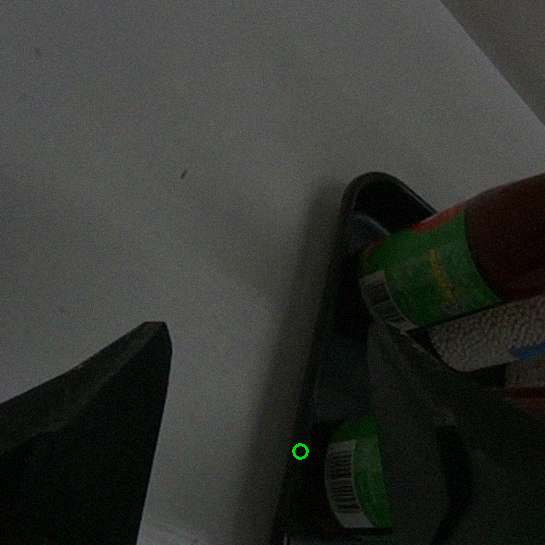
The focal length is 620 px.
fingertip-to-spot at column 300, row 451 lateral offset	0.010 m right
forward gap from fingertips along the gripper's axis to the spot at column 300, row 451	0.020 m
